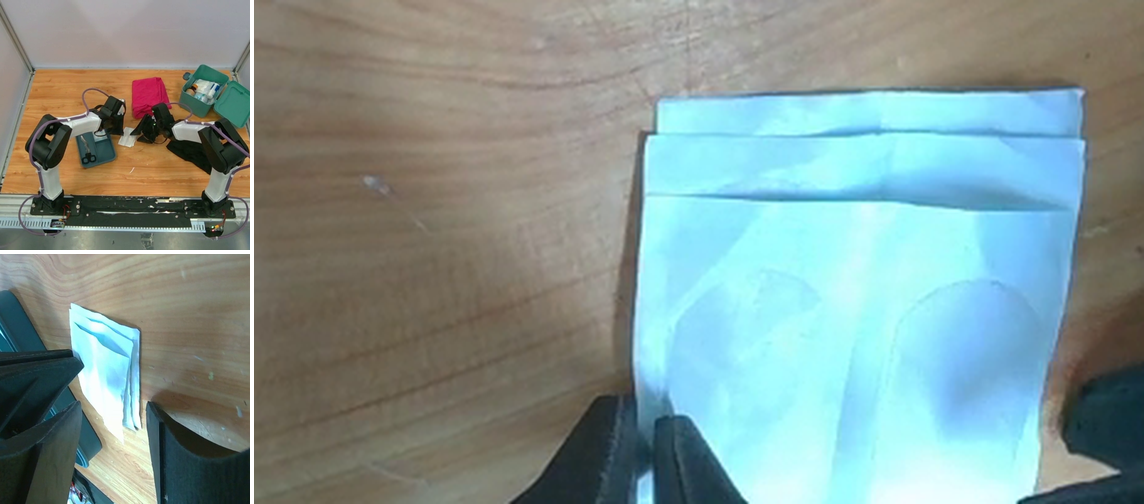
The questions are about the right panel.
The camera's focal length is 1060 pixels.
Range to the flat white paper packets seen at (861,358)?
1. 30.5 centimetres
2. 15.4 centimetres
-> 2
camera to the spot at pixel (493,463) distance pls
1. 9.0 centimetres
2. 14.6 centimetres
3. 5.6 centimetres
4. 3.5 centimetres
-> 2
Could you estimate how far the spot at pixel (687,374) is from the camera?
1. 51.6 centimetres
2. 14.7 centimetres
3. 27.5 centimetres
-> 2
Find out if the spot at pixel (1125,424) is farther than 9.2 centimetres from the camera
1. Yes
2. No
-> 1
